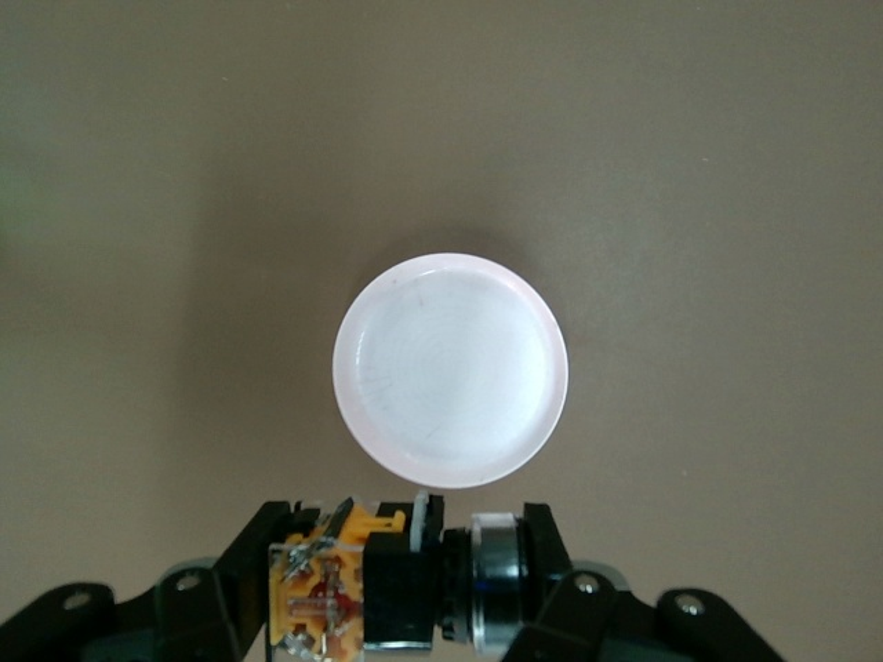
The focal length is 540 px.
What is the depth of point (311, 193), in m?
0.440
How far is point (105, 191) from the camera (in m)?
0.464
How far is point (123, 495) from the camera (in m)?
0.487
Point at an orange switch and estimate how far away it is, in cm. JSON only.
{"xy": [399, 579], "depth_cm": 13.1}
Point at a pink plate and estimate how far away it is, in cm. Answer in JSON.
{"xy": [450, 368], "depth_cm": 43.2}
